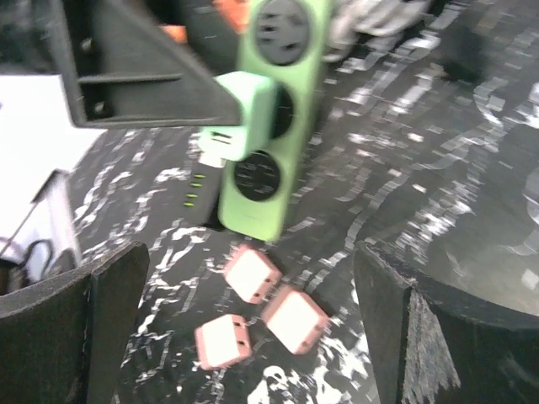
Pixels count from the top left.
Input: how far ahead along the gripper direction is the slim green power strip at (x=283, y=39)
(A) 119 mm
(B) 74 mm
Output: (A) 119 mm
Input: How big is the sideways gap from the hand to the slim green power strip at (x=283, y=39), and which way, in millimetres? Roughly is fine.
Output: Right by 18 mm.
